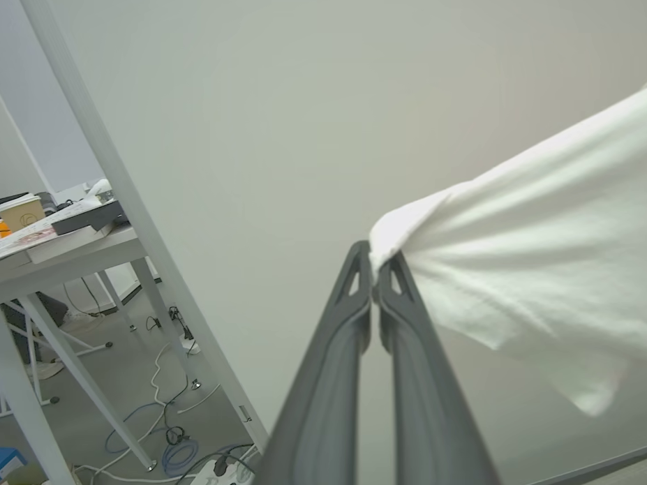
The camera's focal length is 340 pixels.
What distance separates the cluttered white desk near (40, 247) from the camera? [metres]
0.571
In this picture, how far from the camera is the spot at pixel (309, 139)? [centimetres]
38.3
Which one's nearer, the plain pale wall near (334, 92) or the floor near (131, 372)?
plain pale wall
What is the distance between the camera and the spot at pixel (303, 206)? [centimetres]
41.2
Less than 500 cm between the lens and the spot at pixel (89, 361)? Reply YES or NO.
YES
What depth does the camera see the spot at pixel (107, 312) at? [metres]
2.662
